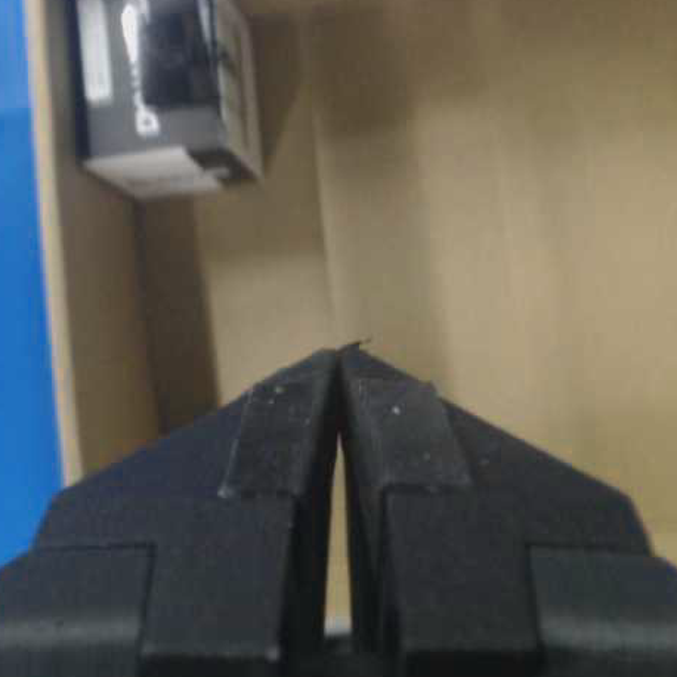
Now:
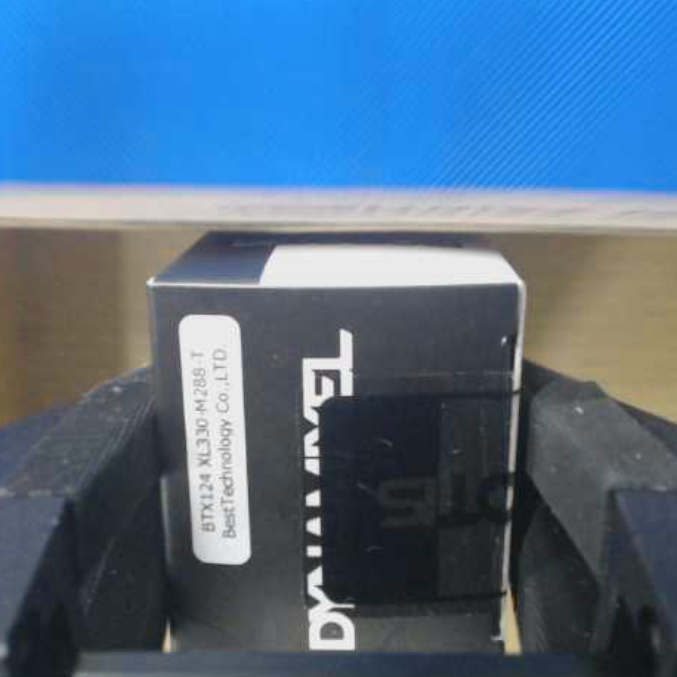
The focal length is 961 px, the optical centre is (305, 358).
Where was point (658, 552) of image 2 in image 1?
on the gripper
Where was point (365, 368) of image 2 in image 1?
out of view
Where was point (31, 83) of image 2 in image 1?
out of view
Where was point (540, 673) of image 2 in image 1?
on the gripper
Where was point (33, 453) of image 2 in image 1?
on the gripper
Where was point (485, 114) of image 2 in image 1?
out of view
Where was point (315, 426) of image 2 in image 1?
out of view
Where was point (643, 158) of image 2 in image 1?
out of view
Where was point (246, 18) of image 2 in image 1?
out of view
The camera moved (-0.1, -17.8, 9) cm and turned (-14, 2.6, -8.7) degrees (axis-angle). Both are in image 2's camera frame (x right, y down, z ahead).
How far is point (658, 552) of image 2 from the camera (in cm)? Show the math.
Same point in image 1: it moves with the camera, so can't triangulate
Estimated depth ≈ 8.4 cm
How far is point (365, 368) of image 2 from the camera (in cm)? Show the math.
Same point in image 1: out of view, so can't triangulate
Estimated depth ≈ 11.7 cm
